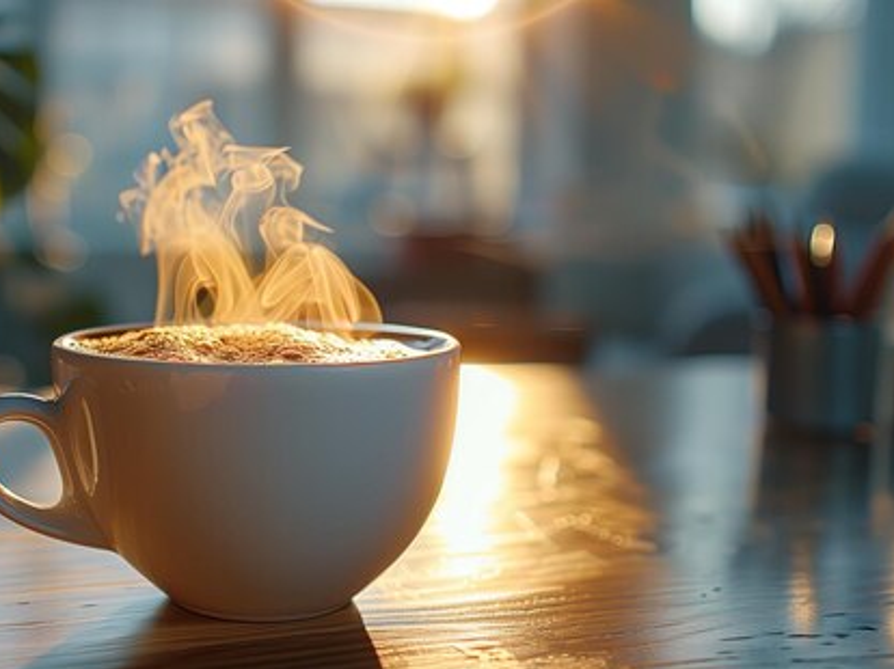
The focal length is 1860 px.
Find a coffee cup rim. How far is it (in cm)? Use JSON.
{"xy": [372, 331], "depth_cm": 54.7}
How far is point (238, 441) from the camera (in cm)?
47.9
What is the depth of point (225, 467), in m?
0.48
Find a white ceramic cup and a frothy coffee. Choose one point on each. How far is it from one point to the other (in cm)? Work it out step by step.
White ceramic cup: pixel (238, 467), depth: about 48.1 cm
Frothy coffee: pixel (242, 346), depth: about 49.6 cm
Offset in the image plane: about 3.2 cm
Depth offset = 49.6 - 48.1 = 1.5 cm
Total distance = sqrt(offset in the image plane^2 + depth offset^2) = sqrt(3.2^2 + 1.5^2) = 3.5 cm
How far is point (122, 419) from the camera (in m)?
0.49
